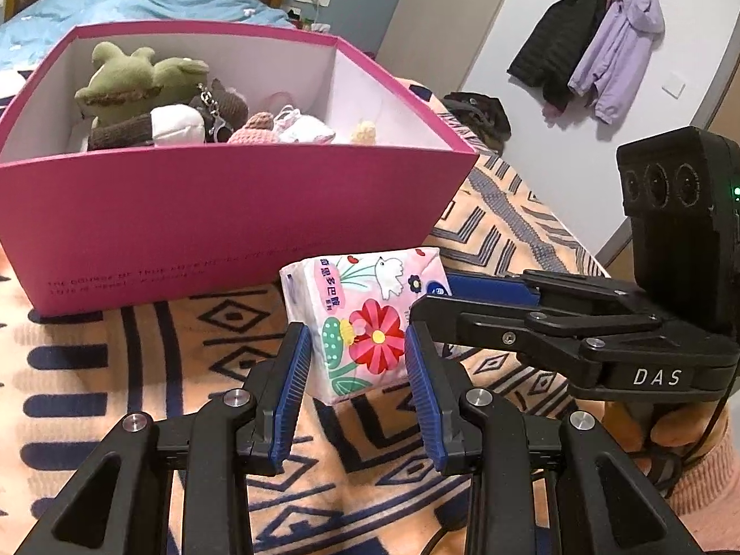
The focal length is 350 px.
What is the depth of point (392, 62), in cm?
222.0
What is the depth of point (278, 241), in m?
0.197
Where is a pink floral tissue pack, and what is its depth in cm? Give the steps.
Location: (363, 292)
Opposite edges: (355, 254), (391, 386)
Apparent size = sqrt((391 - 355)^2 + (386 - 254)^2) = 137 px
Actual size ≈ 5.1 cm
Distance = focal length * actual size / apparent size = 350 * 5.1 / 137 = 13.0 cm
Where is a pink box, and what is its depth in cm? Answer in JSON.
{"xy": [222, 213], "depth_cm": 15.9}
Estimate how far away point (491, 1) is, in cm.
147.6
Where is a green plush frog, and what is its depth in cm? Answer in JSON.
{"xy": [131, 82], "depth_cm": 22.0}
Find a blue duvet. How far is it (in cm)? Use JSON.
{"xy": [131, 3], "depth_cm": 90.4}
